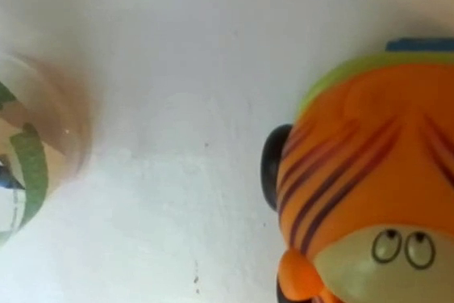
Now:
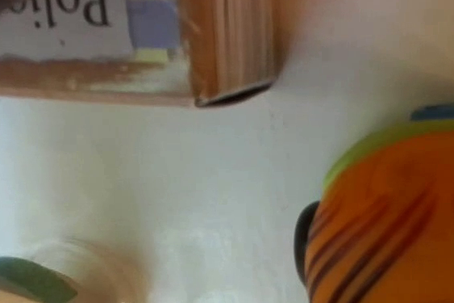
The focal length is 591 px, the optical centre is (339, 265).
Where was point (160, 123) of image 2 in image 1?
out of view
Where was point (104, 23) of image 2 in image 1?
out of view
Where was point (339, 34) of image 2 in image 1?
out of view
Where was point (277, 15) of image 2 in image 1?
out of view
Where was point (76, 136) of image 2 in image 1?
out of view
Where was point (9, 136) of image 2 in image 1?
out of view
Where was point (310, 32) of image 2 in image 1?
out of view
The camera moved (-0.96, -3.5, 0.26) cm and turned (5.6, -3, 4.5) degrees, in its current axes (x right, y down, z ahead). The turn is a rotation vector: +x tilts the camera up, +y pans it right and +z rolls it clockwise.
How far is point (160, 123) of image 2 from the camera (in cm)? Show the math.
Same point in image 1: out of view, so can't triangulate
Depth: about 19.7 cm
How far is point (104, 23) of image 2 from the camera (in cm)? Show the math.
Same point in image 1: out of view, so can't triangulate
Depth: about 13.1 cm
